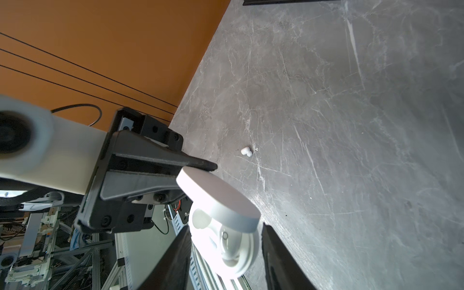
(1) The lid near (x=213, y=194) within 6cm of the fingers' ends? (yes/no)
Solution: Yes
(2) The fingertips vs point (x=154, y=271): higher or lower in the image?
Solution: Higher
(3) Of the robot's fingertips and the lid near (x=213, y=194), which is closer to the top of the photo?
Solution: The lid near (x=213, y=194)
